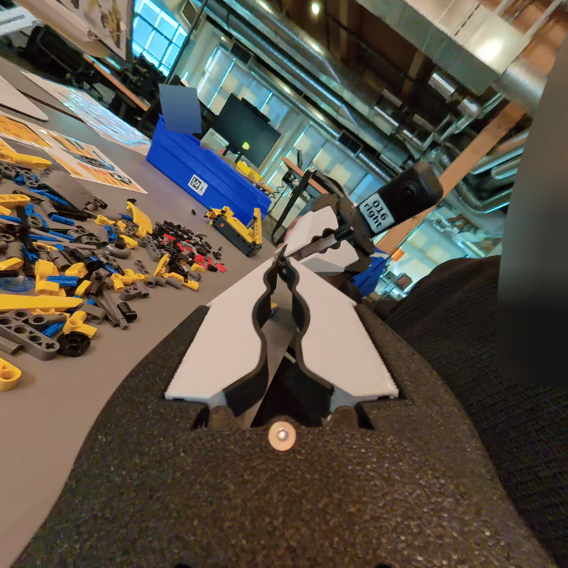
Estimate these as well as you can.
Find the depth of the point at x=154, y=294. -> 226 millimetres
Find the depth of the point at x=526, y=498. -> 138 millimetres
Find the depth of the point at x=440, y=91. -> 2433 millimetres
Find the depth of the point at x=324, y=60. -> 3918 millimetres
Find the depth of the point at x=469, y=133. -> 3014 millimetres
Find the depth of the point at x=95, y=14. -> 338 millimetres
